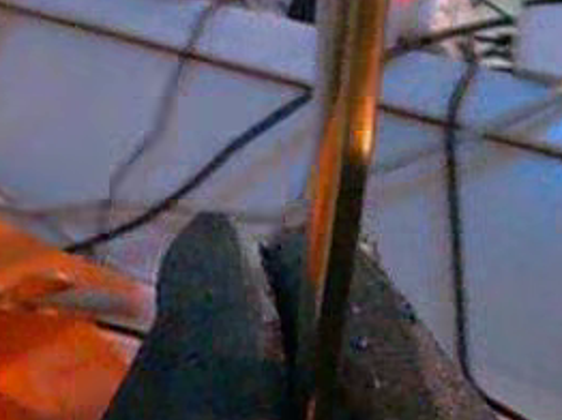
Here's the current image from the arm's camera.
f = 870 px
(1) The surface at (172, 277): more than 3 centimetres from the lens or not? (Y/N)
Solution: Y
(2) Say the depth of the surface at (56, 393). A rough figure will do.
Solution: 39 centimetres
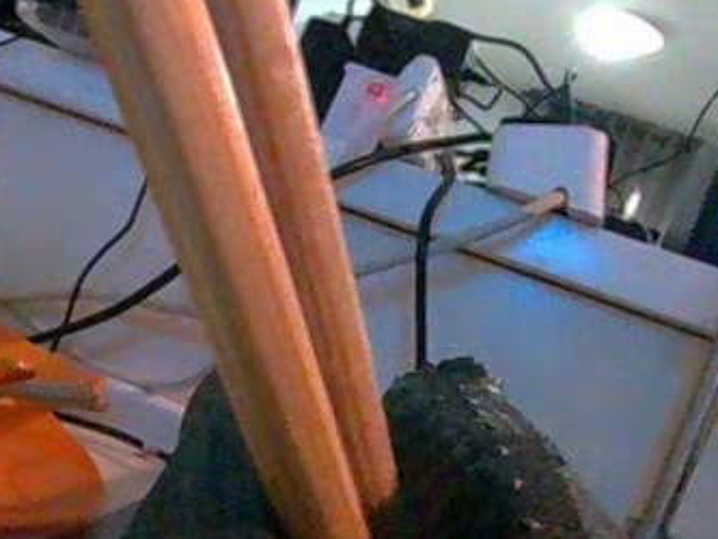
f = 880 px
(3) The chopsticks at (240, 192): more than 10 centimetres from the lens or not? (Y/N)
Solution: N
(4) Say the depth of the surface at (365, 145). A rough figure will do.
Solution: 56 centimetres
